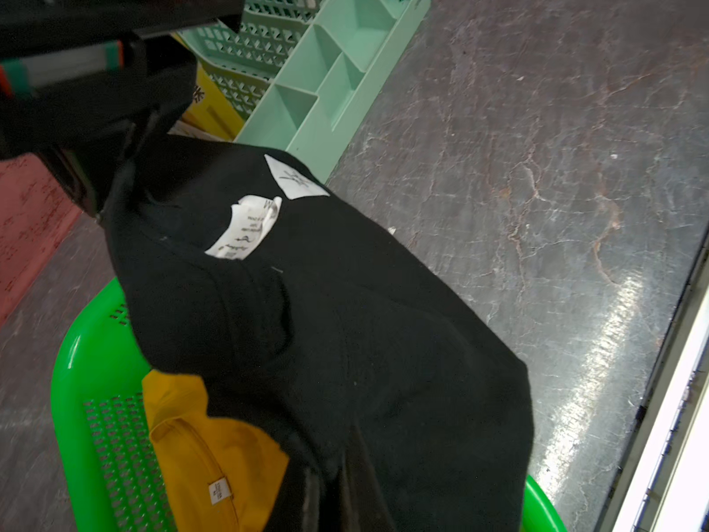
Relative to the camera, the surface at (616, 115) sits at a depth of 32.0 cm.
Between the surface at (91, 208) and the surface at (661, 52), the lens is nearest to the surface at (91, 208).
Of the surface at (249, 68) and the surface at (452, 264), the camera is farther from the surface at (249, 68).
